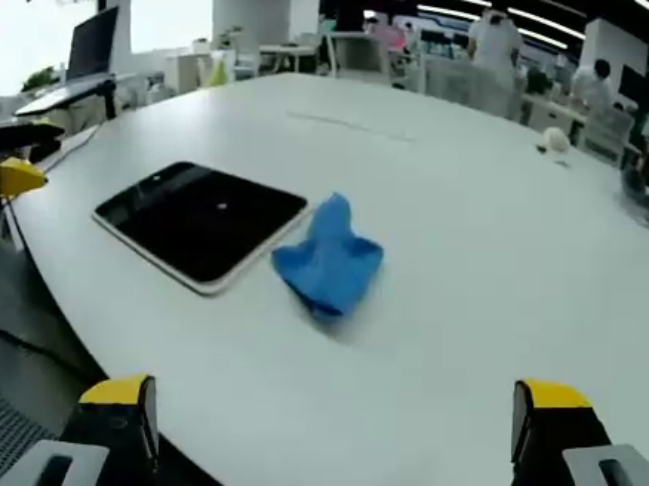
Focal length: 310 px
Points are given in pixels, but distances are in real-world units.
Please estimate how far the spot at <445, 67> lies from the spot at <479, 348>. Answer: I'd say 186.3 centimetres.
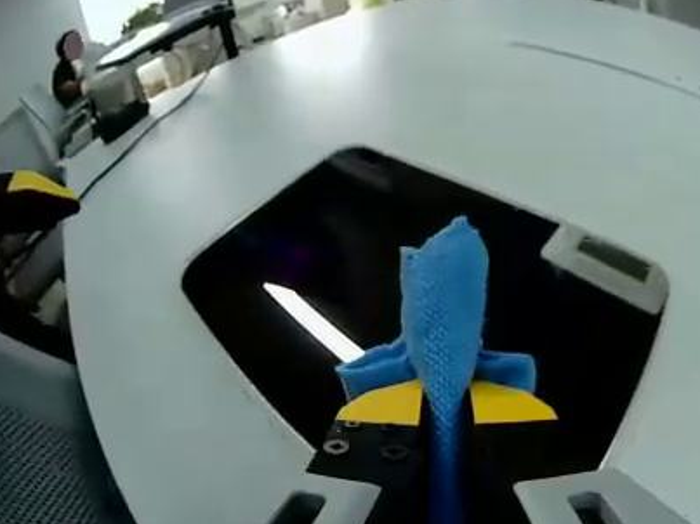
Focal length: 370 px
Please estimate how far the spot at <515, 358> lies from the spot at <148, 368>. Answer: I'd say 18.2 centimetres.
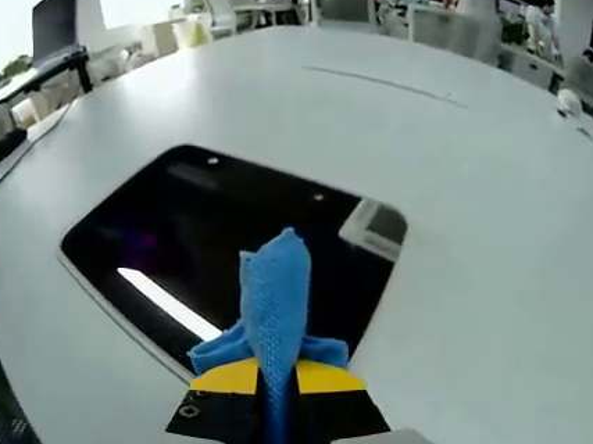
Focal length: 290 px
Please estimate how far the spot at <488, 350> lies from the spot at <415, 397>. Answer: I'd say 5.5 centimetres.
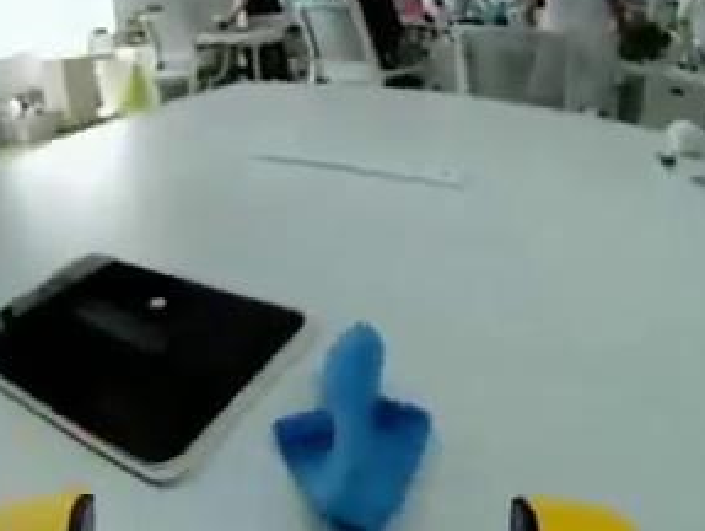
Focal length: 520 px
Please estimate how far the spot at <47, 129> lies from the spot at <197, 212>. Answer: I'd say 448.7 centimetres.
